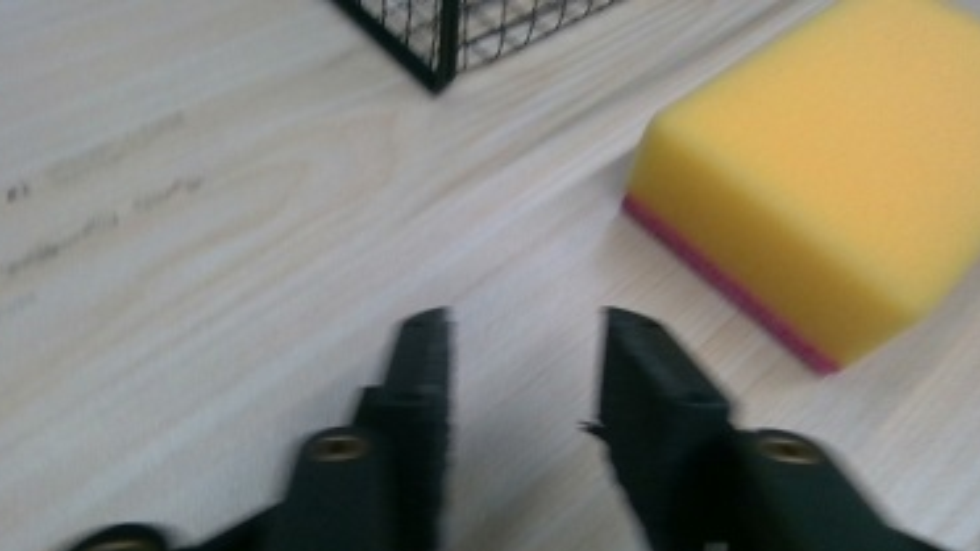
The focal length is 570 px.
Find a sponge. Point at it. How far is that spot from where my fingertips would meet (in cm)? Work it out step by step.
Where the fingertips would meet: at (525, 354), depth: about 11.4 cm
Sponge: at (844, 172), depth: about 13.3 cm
Forward = object depth - fingertip depth = 13.3 - 11.4 = 1.9 cm
Right of the fingertips: about 7.6 cm
Down from the fingertips: about -4.1 cm
Straight-line distance = sqrt(forward^2 + right^2 + down^2) = sqrt(1.9^2 + 7.6^2 + (-4.1)^2) = 8.8 cm
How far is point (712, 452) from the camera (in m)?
0.073
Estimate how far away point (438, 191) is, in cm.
16.1
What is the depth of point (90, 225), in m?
0.151
